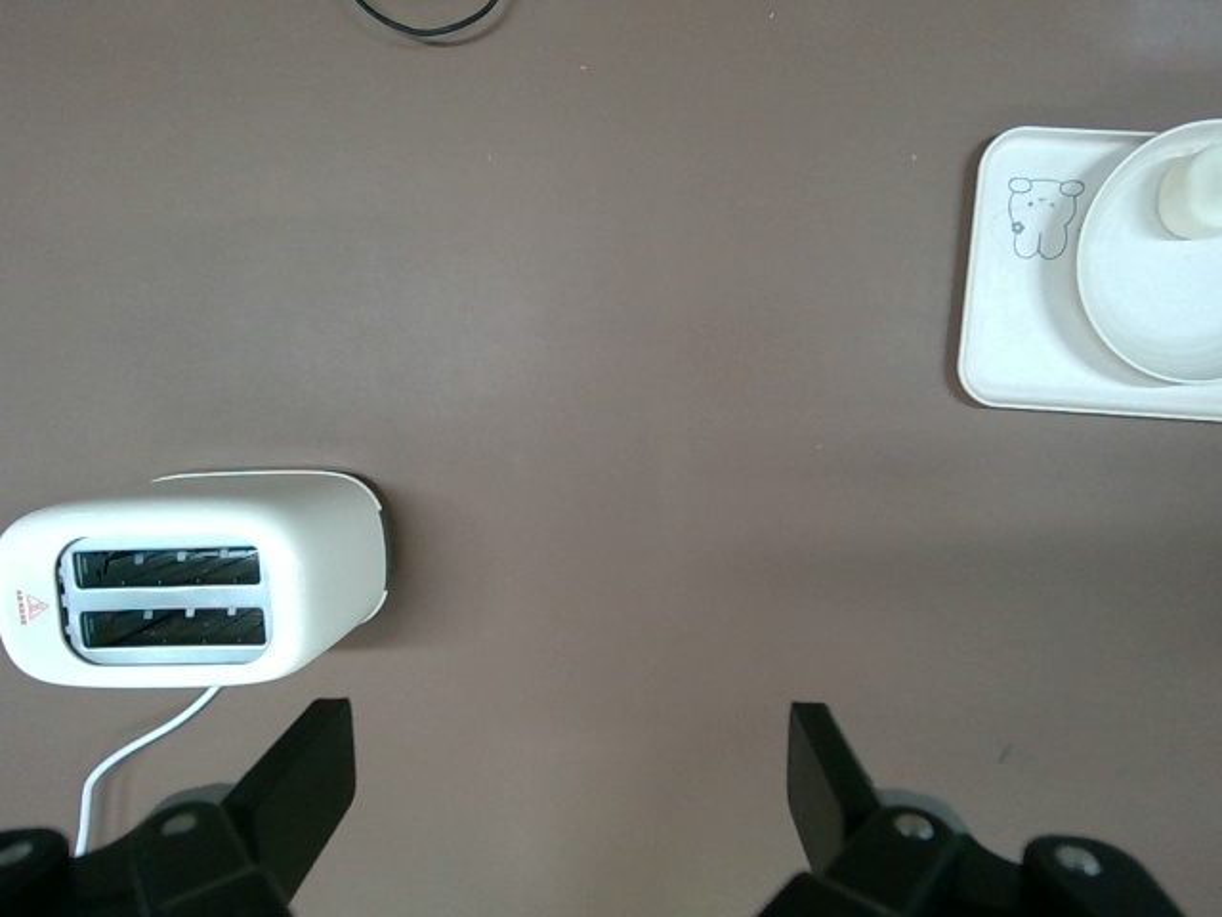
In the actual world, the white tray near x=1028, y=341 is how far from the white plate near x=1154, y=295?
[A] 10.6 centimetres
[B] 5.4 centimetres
A
